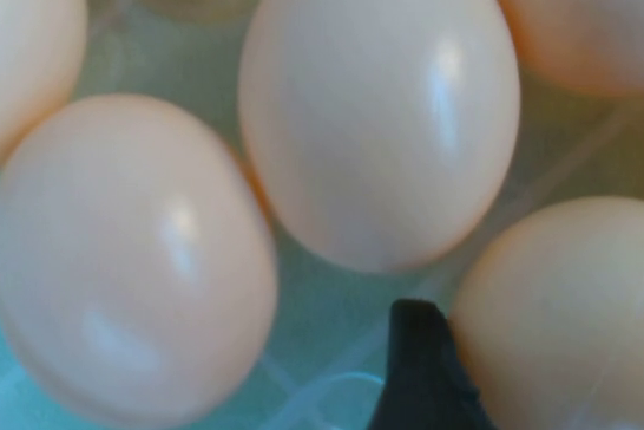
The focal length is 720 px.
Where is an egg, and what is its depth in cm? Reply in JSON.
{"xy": [131, 266], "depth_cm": 10.1}
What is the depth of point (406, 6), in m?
0.096
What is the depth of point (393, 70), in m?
0.096
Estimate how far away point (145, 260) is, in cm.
10.2
